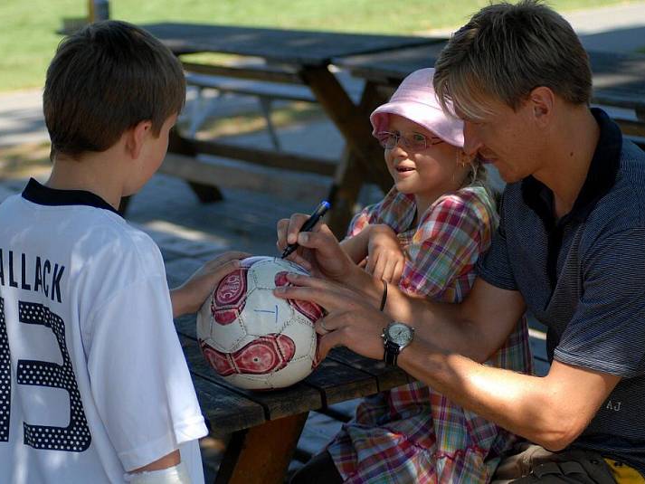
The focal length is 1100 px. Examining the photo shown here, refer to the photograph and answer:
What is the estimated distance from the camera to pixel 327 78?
5937 mm

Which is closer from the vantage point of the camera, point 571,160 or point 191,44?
point 571,160

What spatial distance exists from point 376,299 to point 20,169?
21.6 feet

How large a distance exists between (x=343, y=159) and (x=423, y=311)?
139 inches

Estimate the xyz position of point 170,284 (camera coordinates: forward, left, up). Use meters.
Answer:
(3.11, 0.43, -0.12)

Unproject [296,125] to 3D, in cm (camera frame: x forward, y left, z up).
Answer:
(1022, 24, 109)

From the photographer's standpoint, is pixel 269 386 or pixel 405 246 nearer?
pixel 269 386

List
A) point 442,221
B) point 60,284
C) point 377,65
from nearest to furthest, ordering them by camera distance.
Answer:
point 60,284
point 442,221
point 377,65

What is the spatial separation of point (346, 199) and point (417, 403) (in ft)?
11.5

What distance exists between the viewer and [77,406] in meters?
2.02

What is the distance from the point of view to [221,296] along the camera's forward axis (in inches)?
91.6

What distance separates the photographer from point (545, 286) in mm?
2504

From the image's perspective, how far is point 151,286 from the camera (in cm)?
190

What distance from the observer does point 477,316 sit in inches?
106

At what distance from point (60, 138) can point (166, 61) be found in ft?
0.81

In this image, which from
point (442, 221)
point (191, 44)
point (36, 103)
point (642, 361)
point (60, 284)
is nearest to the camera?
point (60, 284)

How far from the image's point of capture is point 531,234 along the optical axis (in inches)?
99.1

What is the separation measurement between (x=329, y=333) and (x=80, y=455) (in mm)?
597

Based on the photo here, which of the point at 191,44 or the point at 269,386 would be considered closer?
the point at 269,386

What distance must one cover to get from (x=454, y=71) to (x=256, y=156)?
5147mm

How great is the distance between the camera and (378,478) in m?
2.64

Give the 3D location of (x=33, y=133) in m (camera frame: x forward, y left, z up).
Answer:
(10.17, 2.67, 1.00)

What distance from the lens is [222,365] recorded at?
2325 millimetres
